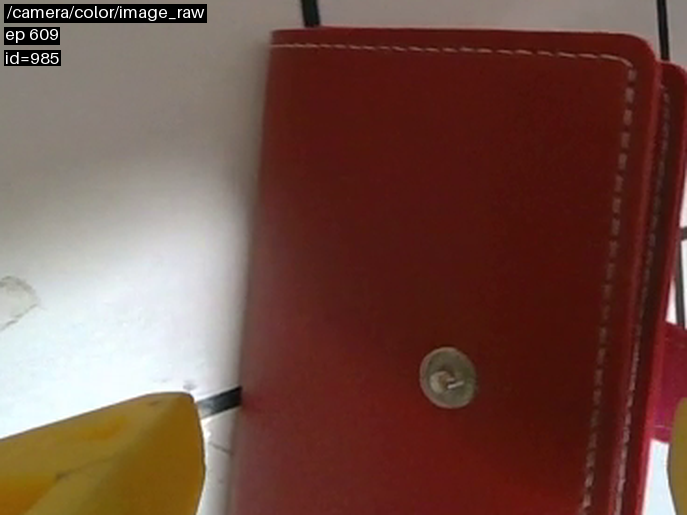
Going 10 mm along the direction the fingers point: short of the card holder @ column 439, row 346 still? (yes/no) yes
